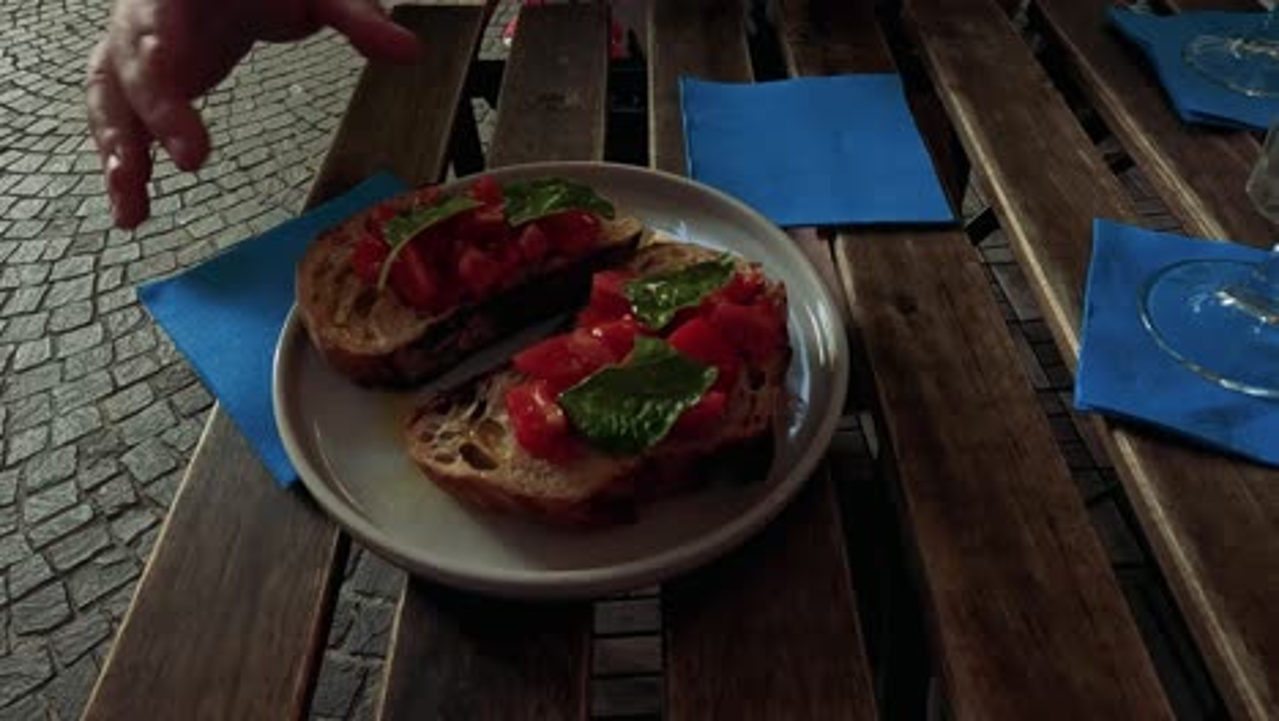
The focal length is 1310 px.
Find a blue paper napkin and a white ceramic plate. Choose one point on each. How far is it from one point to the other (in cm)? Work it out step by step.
Blue paper napkin: at (250, 315), depth: about 64.0 cm
White ceramic plate: at (520, 547), depth: about 53.1 cm
Difference across the image: about 17.2 cm
Depth difference = 64.0 - 53.1 = 10.9 cm
Straight-line distance = sqrt(difference across the image^2 + depth difference^2) = sqrt(17.2^2 + 10.9^2) = 20.4 cm
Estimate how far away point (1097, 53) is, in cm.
81.8
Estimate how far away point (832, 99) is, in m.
0.79
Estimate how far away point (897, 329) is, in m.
0.62
